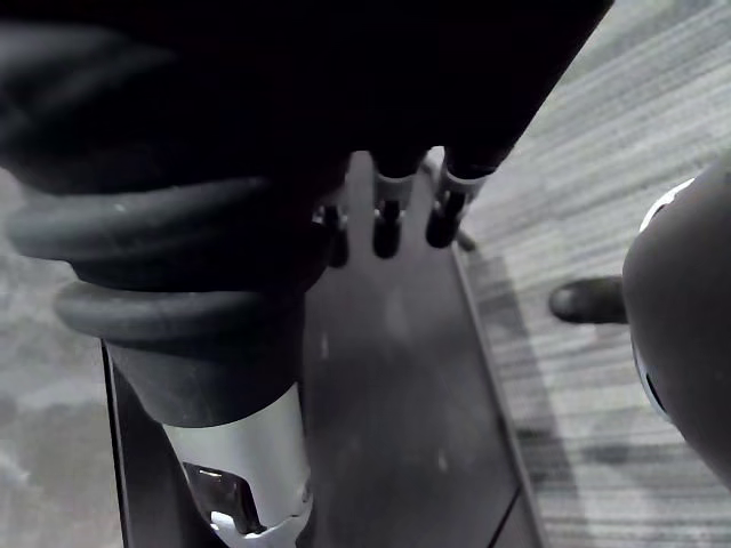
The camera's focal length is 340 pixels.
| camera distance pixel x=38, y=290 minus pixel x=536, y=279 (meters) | -0.461 |
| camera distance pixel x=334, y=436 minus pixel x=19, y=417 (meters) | 0.097 |
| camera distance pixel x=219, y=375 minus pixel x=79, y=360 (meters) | -0.045 |
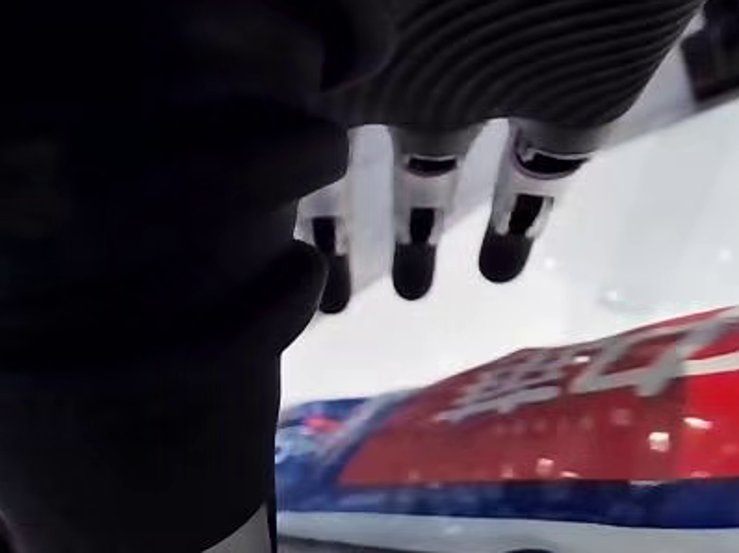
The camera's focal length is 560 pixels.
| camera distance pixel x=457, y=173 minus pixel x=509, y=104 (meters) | 0.047 |
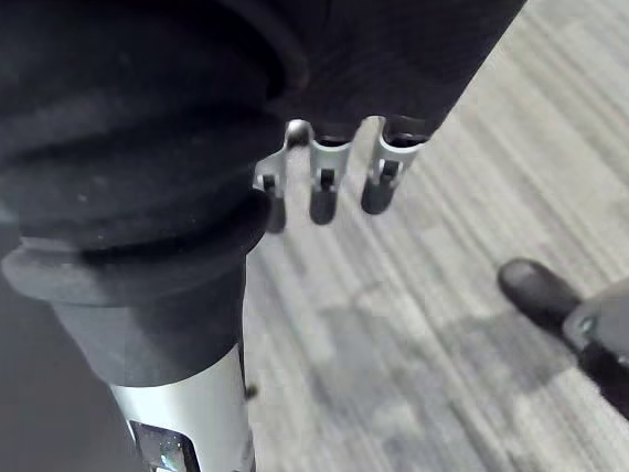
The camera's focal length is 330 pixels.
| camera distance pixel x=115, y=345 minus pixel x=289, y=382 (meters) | -0.530 |
